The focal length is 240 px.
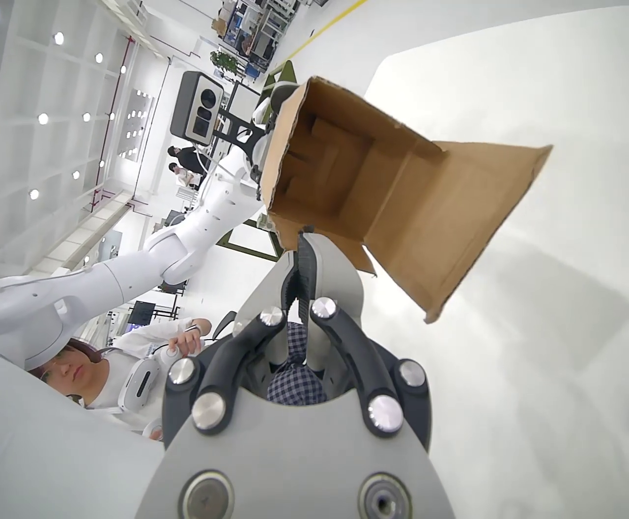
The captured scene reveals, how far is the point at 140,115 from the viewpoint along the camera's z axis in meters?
4.976

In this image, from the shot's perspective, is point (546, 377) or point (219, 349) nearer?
point (219, 349)

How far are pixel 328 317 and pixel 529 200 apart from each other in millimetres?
304

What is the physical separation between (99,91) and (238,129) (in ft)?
21.108

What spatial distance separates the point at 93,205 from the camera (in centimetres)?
513.3

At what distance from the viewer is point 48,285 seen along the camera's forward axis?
345 mm

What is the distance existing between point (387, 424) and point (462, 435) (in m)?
0.304

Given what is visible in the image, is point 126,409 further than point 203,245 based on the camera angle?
Yes

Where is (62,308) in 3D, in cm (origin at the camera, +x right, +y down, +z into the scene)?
(-38.9, 9.6, 35.3)

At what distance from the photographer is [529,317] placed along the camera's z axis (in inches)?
8.74

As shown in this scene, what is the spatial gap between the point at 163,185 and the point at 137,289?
5.958 meters

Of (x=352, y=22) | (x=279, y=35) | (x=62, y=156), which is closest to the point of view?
(x=352, y=22)

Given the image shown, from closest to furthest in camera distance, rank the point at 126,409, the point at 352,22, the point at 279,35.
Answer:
the point at 126,409 < the point at 352,22 < the point at 279,35

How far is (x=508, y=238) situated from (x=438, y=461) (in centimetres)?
27.9

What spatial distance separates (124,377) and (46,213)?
5674 millimetres

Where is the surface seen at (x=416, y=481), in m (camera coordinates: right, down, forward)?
(0.024, 0.049, 0.045)

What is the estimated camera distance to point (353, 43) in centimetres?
186.9

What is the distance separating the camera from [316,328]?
84 millimetres

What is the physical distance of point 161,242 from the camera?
0.475m

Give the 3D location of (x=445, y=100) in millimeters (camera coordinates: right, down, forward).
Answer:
(231, -244, 365)

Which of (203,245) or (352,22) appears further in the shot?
(352,22)

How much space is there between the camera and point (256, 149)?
0.293 meters

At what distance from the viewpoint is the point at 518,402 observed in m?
0.211
